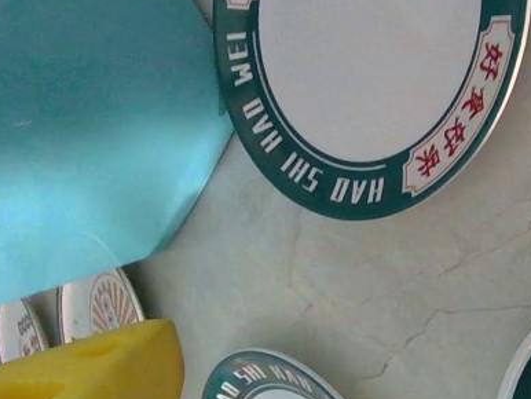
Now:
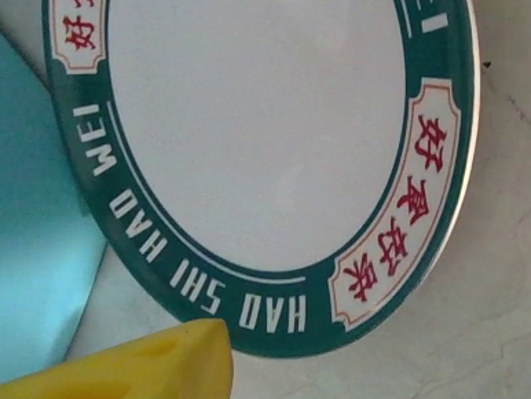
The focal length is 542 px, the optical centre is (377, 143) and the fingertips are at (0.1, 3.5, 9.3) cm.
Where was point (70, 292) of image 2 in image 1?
[195, 174]
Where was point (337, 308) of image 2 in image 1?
[407, 183]
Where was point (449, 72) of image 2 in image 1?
[510, 10]
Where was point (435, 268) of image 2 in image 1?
[484, 151]
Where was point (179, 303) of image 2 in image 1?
[286, 183]
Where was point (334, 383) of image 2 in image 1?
[397, 254]
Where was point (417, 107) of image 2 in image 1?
[486, 37]
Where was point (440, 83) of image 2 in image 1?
[503, 18]
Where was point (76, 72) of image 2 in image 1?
[234, 7]
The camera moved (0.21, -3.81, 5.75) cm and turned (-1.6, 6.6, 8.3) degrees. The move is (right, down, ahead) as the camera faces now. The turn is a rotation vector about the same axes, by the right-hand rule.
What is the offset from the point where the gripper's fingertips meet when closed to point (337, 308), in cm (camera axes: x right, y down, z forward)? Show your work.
In image 1: (407, 183)
Lens distortion: small
Without the rotation = (407, 183) rotated by (1.6, -6.6, -8.3) degrees = (349, 168)
Parallax in y = 168 - 308 = -140 px
Pixels from centre = 168 - 143 = 25 px
Depth = (focal length · move down - pixels from centre · move ahead) / parallax = (542 · (-3.81) - 25 · 5.75) / (-140) = (-2065.02 - 143.75) / (-140) = -2208.77 / (-140) = 15.8 cm
Right of the camera = (x - centre x) · depth / focal length = (337 - 377) · 15.8 / 542 = -1.2 cm
Down from the camera = (y - centre y) · depth / focal length = (308 - 143) · 15.8 / 542 = 4.8 cm
Offset = (right, down, depth) - fingertips = (-1.2, 4.8, 15.8) - (0.1, 3.5, 9.3) = (-1.3, 1.3, 6.5) cm
If I closed now, would that point be between the fingertips? no
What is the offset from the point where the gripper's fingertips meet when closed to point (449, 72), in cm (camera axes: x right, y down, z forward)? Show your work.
In image 1: (510, 10)
Lens distortion: small
Without the rotation = (510, 10) rotated by (1.6, -6.6, -8.3) degrees = (425, -17)
Parallax in y = -17 - 72 = -89 px
Pixels from centre = -17 - 143 = -160 px
Depth = (focal length · move down - pixels from centre · move ahead) / parallax = (542 · (-3.81) - (-160) · 5.75) / (-89) = (-2065.02 - (-920)) / (-89) = -1145.02 / (-89) = 12.9 cm
Right of the camera = (x - centre x) · depth / focal length = (449 - 377) · 12.9 / 542 = 1.7 cm
Down from the camera = (y - centre y) · depth / focal length = (72 - 143) · 12.9 / 542 = -1.7 cm
Offset = (right, down, depth) - fingertips = (1.7, -1.7, 12.9) - (0.1, 3.5, 9.3) = (1.6, -5.2, 3.6) cm
If I closed now, would that point be between the fingertips? no
